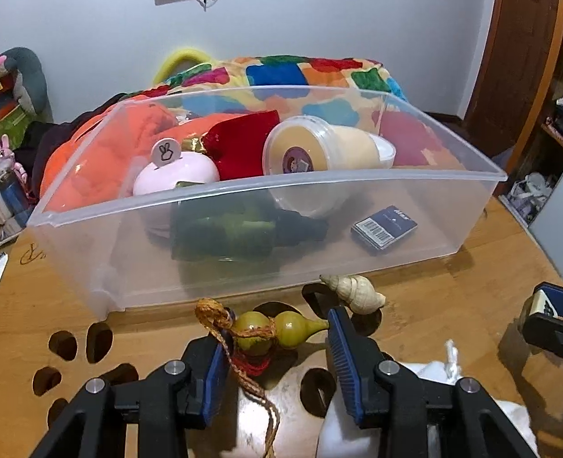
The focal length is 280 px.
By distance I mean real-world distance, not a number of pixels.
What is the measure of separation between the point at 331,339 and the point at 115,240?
9.4 centimetres

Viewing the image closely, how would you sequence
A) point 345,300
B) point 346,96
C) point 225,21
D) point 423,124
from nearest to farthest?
point 345,300
point 423,124
point 346,96
point 225,21

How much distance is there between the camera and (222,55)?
52.11 inches

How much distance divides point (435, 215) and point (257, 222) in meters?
0.098

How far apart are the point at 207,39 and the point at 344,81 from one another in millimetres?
1046

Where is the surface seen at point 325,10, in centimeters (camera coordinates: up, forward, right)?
(127.3, 122.7, 24.9)

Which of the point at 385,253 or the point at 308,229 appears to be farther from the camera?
the point at 385,253

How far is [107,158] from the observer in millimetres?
162

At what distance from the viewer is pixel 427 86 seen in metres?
1.731

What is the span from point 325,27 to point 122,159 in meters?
1.643

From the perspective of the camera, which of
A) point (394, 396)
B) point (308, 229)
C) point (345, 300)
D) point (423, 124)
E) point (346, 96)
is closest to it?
point (394, 396)

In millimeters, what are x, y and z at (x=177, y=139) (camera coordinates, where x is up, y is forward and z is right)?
(78, 222, -90)

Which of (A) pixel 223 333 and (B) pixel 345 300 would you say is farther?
(B) pixel 345 300

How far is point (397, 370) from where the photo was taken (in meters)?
0.071

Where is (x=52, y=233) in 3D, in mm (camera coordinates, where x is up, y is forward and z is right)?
(0, 81, -90)

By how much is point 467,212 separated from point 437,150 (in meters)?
0.069

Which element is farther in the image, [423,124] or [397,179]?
[423,124]

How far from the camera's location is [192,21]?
1122 mm

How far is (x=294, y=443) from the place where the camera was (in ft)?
0.309

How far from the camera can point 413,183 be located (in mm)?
113

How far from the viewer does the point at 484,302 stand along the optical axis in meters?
0.151

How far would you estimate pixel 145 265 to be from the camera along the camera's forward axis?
108 mm

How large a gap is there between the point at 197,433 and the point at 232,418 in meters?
0.018
